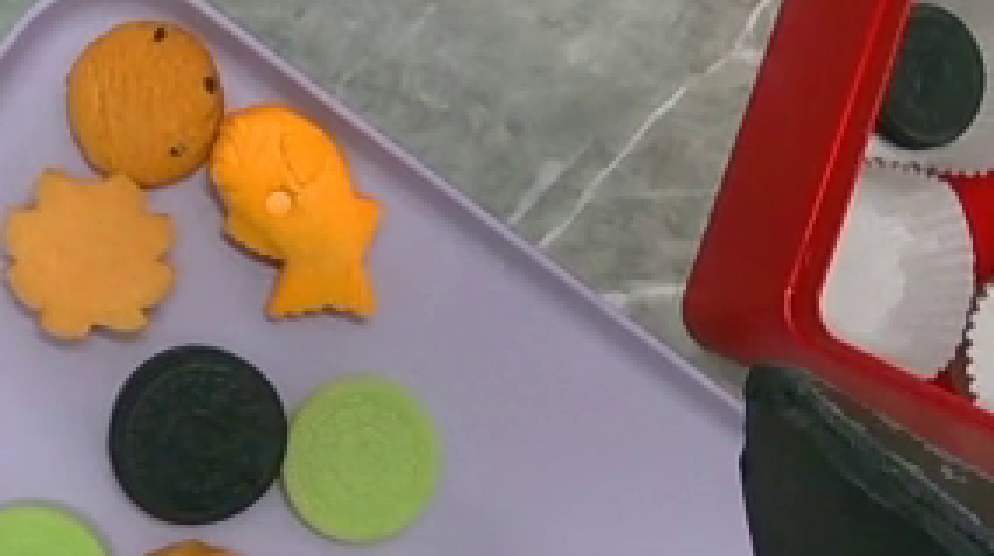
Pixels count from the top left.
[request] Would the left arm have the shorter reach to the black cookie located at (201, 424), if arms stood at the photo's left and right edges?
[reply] Yes
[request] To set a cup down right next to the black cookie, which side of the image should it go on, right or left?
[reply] Left
